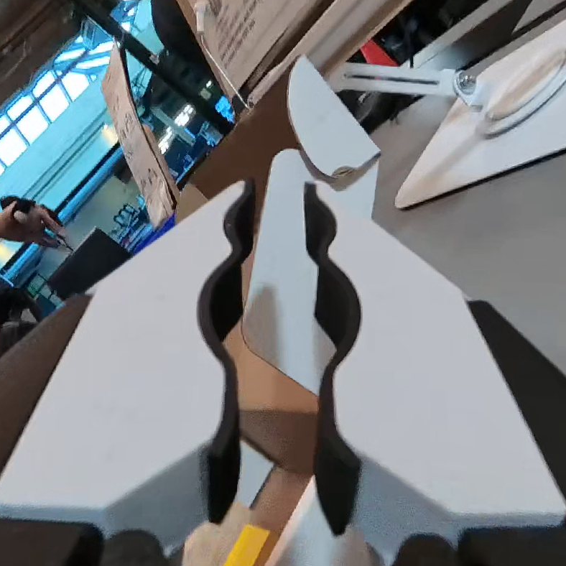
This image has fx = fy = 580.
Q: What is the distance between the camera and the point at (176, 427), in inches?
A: 2.9 in.
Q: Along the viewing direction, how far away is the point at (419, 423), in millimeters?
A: 75 mm.
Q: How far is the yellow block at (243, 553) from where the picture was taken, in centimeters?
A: 25.4 cm.
